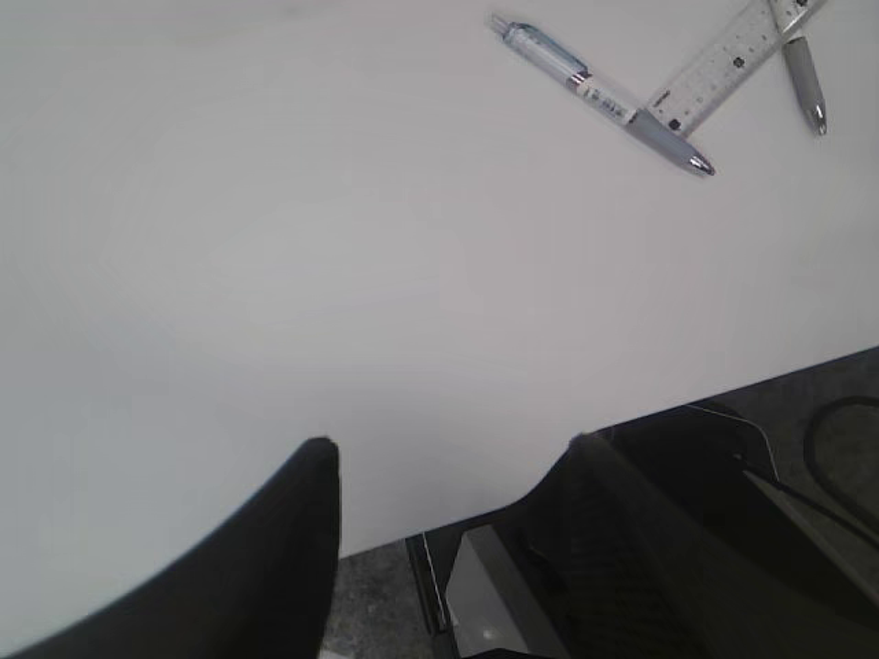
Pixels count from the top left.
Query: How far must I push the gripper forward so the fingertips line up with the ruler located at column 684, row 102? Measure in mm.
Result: 297
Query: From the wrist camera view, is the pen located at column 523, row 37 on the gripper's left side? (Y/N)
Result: N
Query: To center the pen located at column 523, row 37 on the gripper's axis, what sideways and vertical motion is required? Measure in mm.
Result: 41 right; 77 up
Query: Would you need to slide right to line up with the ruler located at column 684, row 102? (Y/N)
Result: Y
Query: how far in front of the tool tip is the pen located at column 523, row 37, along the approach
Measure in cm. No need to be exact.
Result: 29
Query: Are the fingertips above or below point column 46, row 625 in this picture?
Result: above
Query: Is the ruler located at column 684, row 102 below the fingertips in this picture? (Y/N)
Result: N
